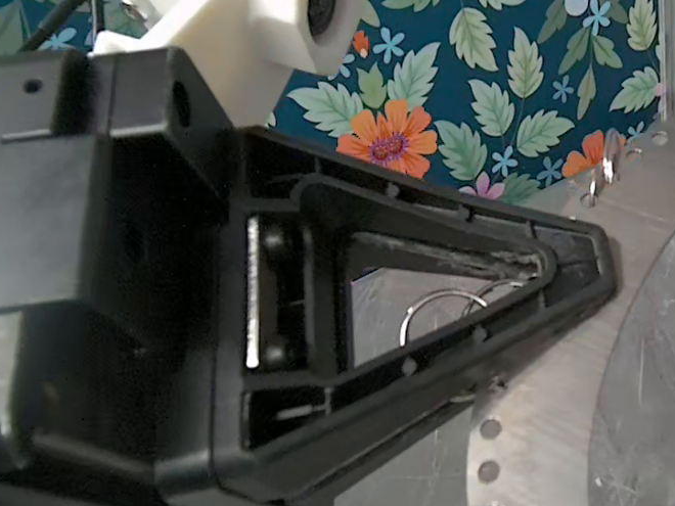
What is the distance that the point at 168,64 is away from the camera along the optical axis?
5.06 inches

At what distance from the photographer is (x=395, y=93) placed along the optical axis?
68.3 centimetres

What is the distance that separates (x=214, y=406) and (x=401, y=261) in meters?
0.055

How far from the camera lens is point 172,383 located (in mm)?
131

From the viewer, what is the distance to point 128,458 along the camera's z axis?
122 mm

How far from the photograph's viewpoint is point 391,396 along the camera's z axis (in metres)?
0.128

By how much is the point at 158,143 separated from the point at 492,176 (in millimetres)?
666

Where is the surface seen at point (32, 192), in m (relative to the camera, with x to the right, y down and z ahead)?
(-0.042, -0.008, 0.120)

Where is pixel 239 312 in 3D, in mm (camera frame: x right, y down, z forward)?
(-15, 10, 131)

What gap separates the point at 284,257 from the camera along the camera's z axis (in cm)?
14.3

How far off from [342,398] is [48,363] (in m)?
0.044

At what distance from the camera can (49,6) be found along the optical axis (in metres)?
0.575

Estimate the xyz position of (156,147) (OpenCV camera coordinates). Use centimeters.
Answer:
(-2.7, -1.6, 12.7)

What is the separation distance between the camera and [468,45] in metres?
0.687

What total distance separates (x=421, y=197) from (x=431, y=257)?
14 mm

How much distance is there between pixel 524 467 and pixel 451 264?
0.047m

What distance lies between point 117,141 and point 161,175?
11 mm

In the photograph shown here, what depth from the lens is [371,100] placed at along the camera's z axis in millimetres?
678
